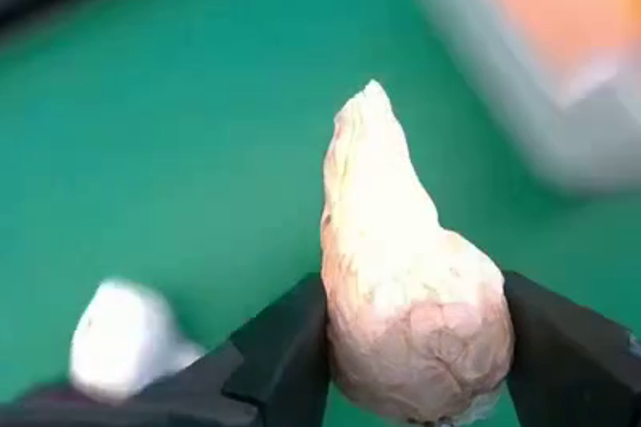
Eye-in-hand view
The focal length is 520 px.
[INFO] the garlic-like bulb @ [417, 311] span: 6.3 centimeters
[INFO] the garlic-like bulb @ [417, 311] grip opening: 3.0 centimeters
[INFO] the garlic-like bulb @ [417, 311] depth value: 8.7 centimeters
